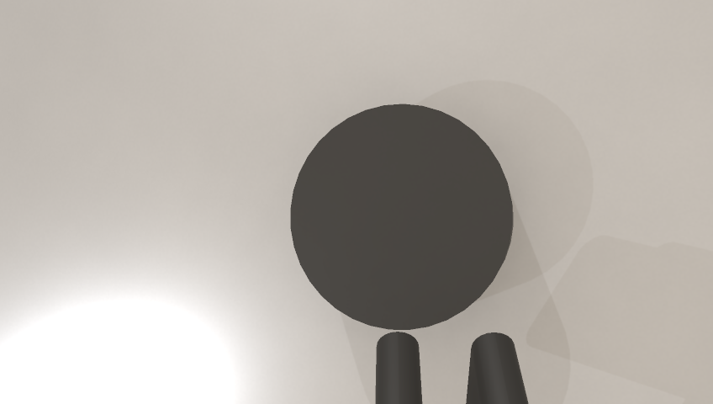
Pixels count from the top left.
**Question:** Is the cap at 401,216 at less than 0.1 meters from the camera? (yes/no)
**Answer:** No.

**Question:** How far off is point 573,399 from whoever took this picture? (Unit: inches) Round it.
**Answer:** Close to 6 inches.

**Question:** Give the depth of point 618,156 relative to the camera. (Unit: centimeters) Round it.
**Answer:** 14 centimeters, roughly.

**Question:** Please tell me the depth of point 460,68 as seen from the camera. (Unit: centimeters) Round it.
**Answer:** It's roughly 15 centimeters from the lens.

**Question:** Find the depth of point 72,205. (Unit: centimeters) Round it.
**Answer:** 18 centimeters, roughly.

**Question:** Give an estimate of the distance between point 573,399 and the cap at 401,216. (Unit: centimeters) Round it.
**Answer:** Close to 6 centimeters.

